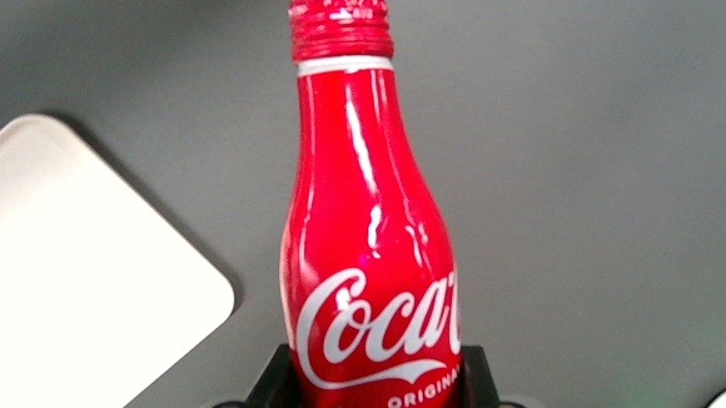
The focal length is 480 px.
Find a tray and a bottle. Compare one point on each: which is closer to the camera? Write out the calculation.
Tray: at (86, 303), depth: about 48.3 cm
Bottle: at (372, 279), depth: about 11.7 cm
Comparison: 11.7 < 48.3
Answer: bottle
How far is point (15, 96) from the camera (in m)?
0.434
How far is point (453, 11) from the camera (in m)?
0.477
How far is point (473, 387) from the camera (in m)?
0.121
